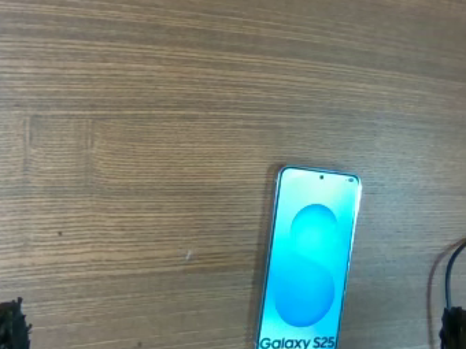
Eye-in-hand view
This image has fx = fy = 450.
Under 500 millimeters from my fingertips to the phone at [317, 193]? yes
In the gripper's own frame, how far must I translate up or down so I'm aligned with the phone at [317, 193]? 89 millimeters down
